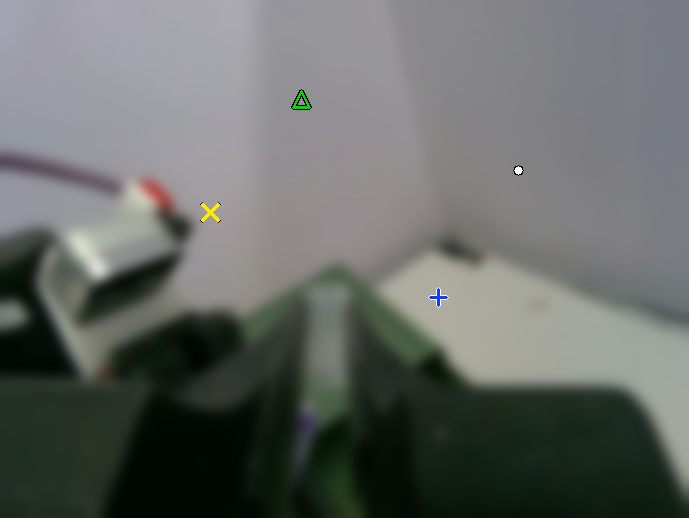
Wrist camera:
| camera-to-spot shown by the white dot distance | 667 millimetres |
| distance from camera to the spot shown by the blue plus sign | 745 millimetres |
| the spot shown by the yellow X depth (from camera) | 667 millimetres |
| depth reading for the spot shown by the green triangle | 677 millimetres |
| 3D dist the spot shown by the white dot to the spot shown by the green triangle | 364 millimetres |
